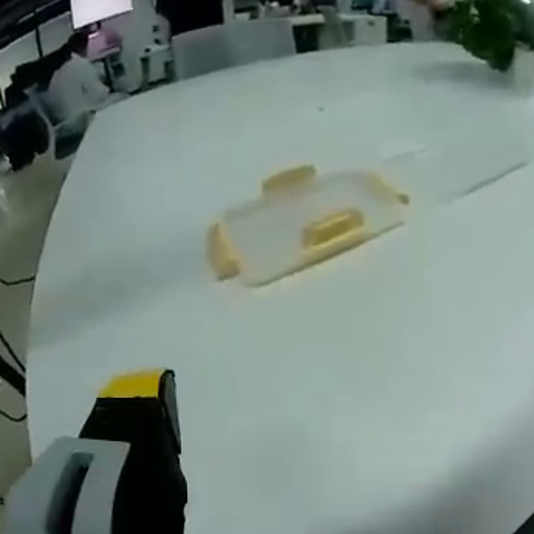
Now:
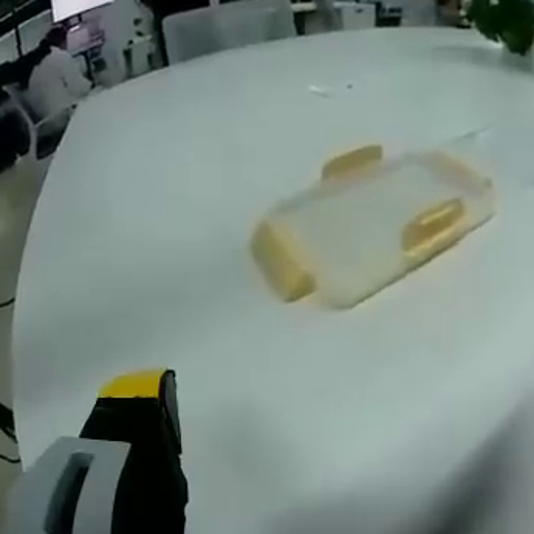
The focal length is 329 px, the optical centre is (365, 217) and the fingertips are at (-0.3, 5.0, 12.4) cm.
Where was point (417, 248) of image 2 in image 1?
[315, 247]
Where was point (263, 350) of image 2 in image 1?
[195, 311]
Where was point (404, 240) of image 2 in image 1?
[303, 241]
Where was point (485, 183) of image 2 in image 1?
[400, 198]
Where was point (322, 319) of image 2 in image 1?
[238, 295]
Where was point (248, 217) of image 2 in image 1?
[208, 219]
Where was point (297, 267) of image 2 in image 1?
[228, 256]
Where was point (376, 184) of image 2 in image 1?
[313, 197]
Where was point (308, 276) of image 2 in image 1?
[234, 263]
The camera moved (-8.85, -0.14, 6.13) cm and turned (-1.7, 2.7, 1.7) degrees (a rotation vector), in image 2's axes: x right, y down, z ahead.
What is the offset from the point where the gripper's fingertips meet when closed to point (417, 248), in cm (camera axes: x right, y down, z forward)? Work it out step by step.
In image 1: (315, 247)
Lens distortion: small
Corrected for the turn = (315, 247) rotated by (1.7, -2.7, -1.7) degrees = (300, 239)
Shift in x = 300 - 417 = -117 px
Pixels from centre = 300 - 365 = -65 px
Depth = (focal length * move right - pixels from centre * move ahead) / shift = (329 * (-8.85) - (-65) * 6.13) / (-117) = (-2911.65 - (-398.45)) / (-117) = -2513.2 / (-117) = 21.5 cm
Right of the camera = (x - centre x) * depth / focal length = (417 - 365) * 21.5 / 329 = 3.4 cm
Down from the camera = (y - centre y) * depth / focal length = (248 - 217) * 21.5 / 329 = 2.0 cm
From the fingertips = (right, down, depth) - fingertips = (3.4, 2.0, 21.5) - (-0.3, 5.0, 12.4) = (3.7, -3.0, 9.1) cm
Is that point where the fingertips would close? no
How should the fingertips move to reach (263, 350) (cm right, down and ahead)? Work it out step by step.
In image 1: (195, 311)
Lens distortion: too large to triangulate
Estimated depth ≈ 16.6 cm
Right of the camera ≈ -5.7 cm
Down from the camera ≈ 7.4 cm
From the fingertips = (right, down, depth) - fingertips = (-5.7, 7.4, 16.6) - (-0.3, 5.0, 12.4) = (-5.4, 2.4, 4.2) cm
Is that point where the fingertips would close? no
